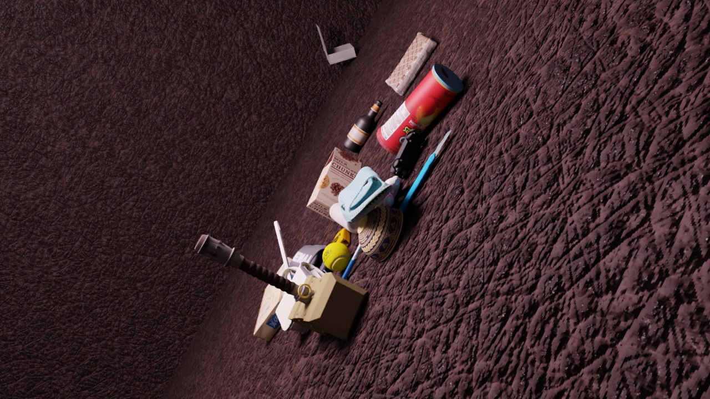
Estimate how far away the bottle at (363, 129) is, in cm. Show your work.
Endpoints: (380, 101), (348, 149)
Real size ~ 18.8 cm
Size in the image = sqrt((380 - 348)**2 + (149 - 101)**2) = 58 px
Focal length ~ 510 px
Depth = focal length * real size / size in the image = 510 * 18.8 / 58 = 165.3 cm
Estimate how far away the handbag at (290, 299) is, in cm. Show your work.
Endpoints: (305, 262), (283, 330)
Real size ~ 17.5 cm
Size in the image = sqrt((305 - 283)**2 + (330 - 262)**2) = 71 px
Depth = focal length * real size / size in the image = 510 * 17.5 / 71 = 125.7 cm
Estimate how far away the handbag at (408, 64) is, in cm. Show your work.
Endpoints: (428, 37), (393, 90)
Real size ~ 19.0 cm
Size in the image = sqrt((428 - 393)**2 + (90 - 37)**2) = 64 px
Depth = focal length * real size / size in the image = 510 * 19.0 / 64 = 151.4 cm
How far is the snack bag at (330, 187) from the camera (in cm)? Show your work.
Endpoints: (350, 152), (317, 213)
Real size ~ 20.3 cm
Size in the image = sqrt((350 - 317)**2 + (213 - 152)**2) = 69 px
Depth = focal length * real size / size in the image = 510 * 20.3 / 69 = 150.0 cm
